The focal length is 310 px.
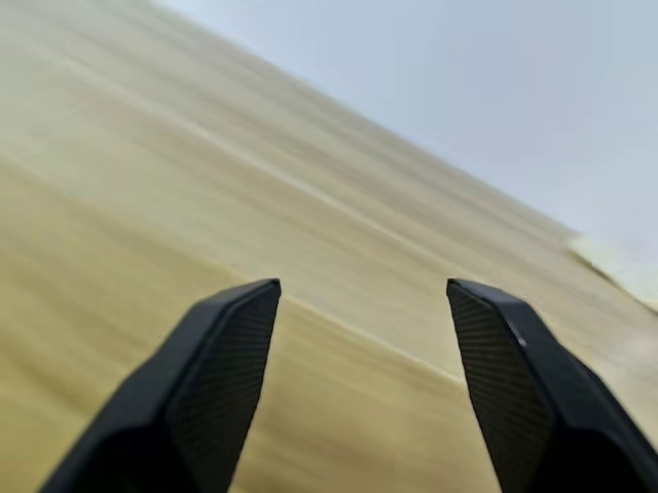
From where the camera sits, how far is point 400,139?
47.9 centimetres

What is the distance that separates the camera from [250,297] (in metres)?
0.08

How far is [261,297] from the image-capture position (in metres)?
0.09

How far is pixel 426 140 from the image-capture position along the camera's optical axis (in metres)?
0.48

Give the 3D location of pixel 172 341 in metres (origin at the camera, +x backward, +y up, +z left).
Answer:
(-0.060, -0.015, 0.031)

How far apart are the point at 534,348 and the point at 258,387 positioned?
6.8 centimetres

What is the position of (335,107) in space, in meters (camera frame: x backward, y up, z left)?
(-0.459, 0.229, -0.004)

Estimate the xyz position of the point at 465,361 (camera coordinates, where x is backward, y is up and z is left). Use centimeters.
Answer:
(-8.6, -2.7, -3.6)

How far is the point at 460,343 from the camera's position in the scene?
0.09 metres

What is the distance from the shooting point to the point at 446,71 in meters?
0.43

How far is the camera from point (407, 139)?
0.48 meters

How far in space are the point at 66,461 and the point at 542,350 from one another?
0.08m

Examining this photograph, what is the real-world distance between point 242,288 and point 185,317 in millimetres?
22

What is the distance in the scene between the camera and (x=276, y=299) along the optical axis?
0.320 ft

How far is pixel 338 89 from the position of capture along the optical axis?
1.512ft
